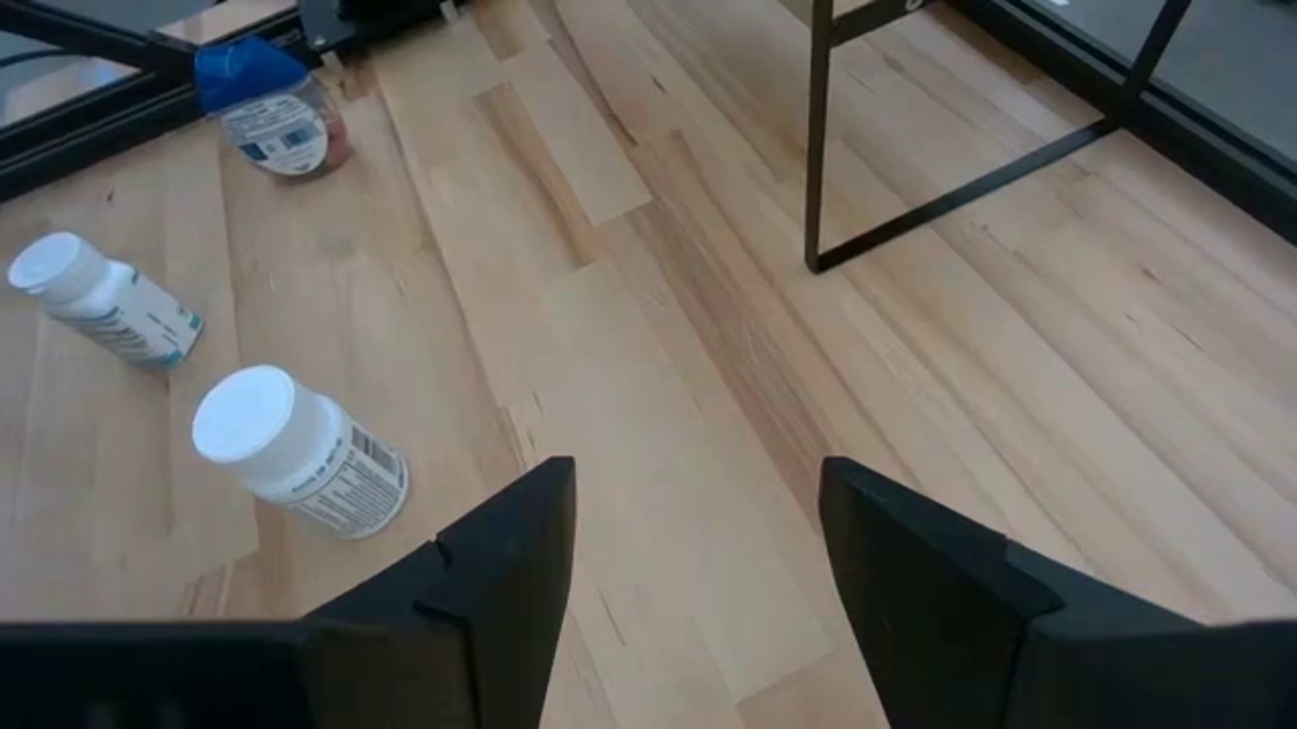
the cap at pixel 264,434 width (mm):
52
the cap at pixel 264,434 camera distance (mm):
255
the white bottle at pixel 96,294 distance to camera (mm):
361
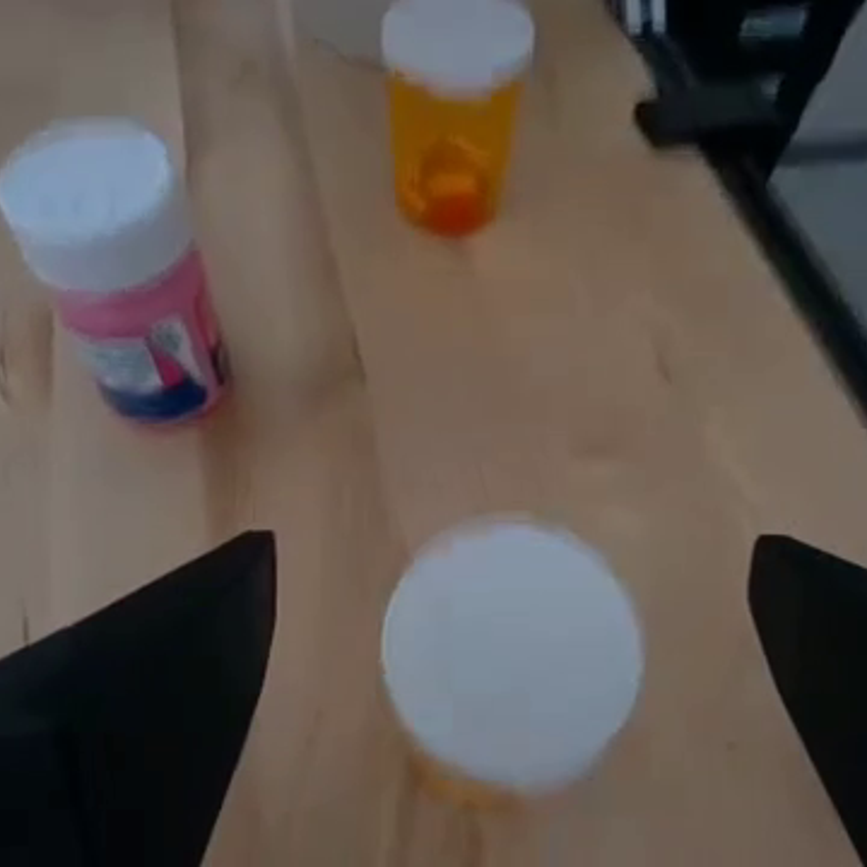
the white cap at pixel 514,658 width (mm):
43
the bottle at pixel 92,196 camera distance (mm):
169
the white cap at pixel 514,658 distance to camera (mm):
131
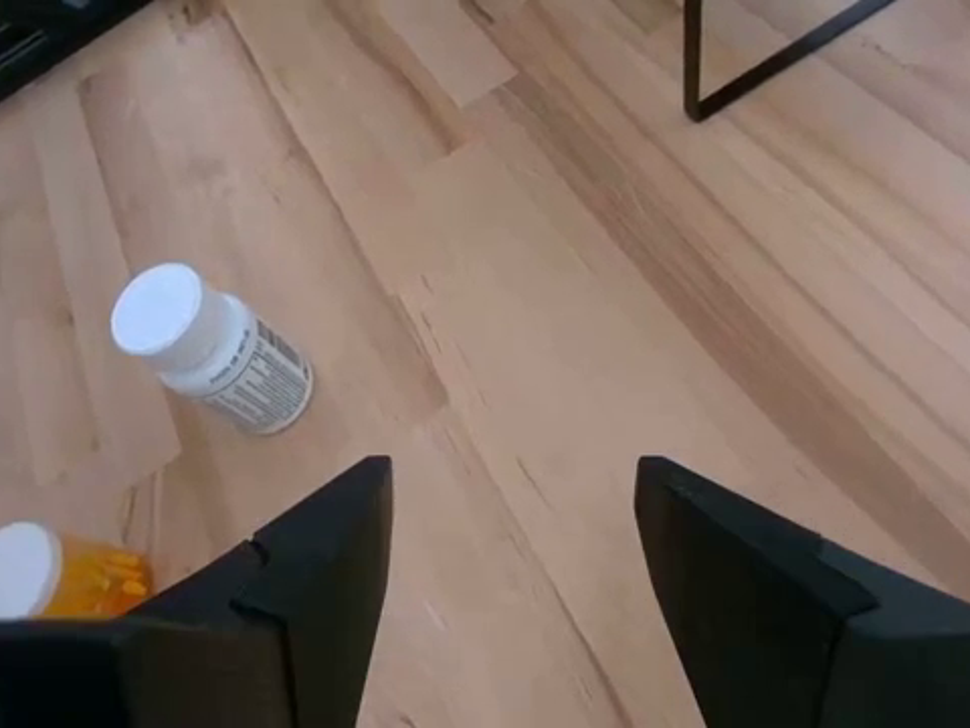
the white bottle at pixel 184,326 width (mm):
47
the white bottle at pixel 184,326 camera distance (mm):
263
the white cap at pixel 13,573 distance to camera (mm):
272
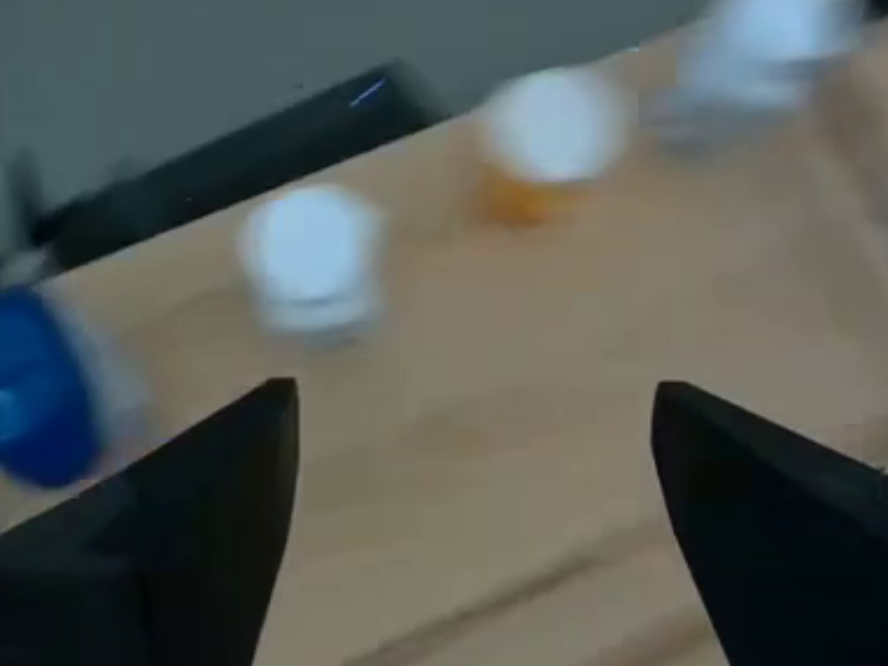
the white bottle at pixel 308,238 camera distance (mm):
249
